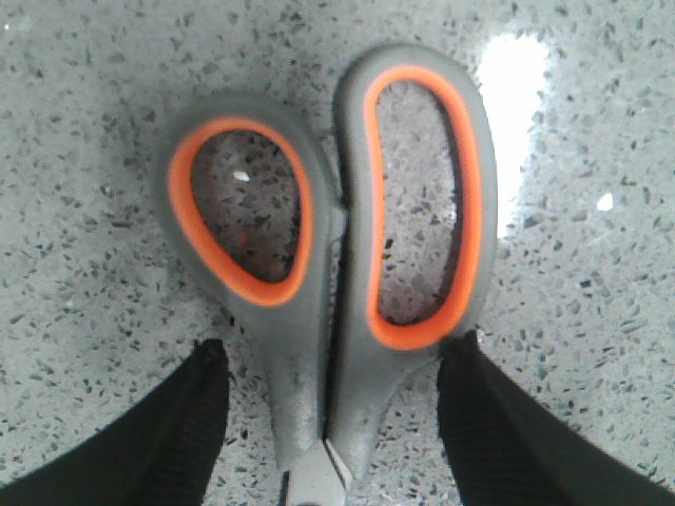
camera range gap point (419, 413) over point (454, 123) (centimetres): 2.1
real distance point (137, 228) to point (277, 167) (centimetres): 3.9
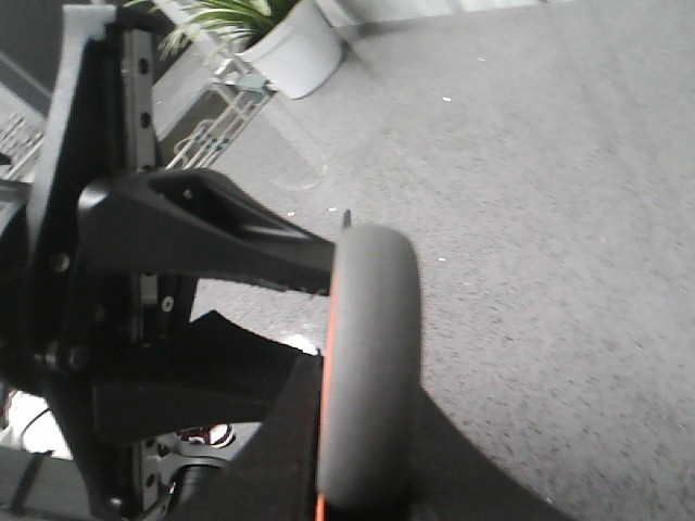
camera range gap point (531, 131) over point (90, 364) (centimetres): 38.4
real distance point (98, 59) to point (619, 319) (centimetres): 35.1
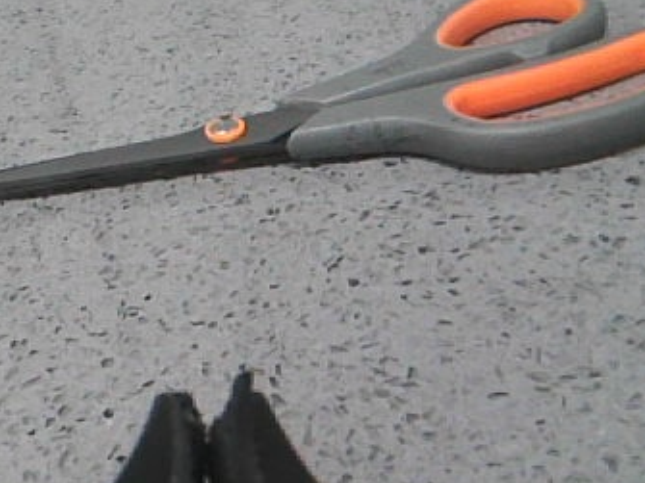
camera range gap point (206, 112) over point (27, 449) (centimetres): 9.0
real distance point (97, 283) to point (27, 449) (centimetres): 4.6
